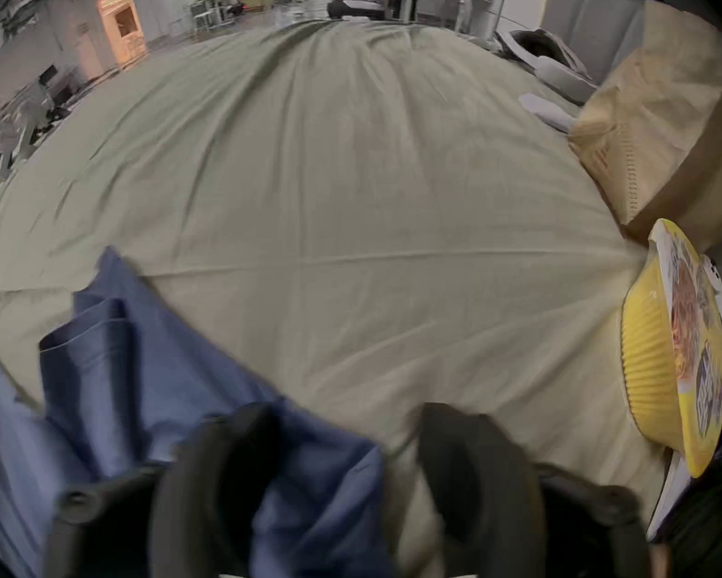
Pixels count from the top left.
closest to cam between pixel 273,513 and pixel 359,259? Pixel 273,513
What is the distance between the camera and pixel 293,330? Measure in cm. 11.3 centimeters
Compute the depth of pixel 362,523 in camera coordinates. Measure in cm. 7.7 centimeters
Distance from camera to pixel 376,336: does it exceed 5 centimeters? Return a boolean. True
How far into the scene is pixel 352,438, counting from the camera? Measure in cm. 9.5 centimeters
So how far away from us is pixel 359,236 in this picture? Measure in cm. 13.5 centimeters
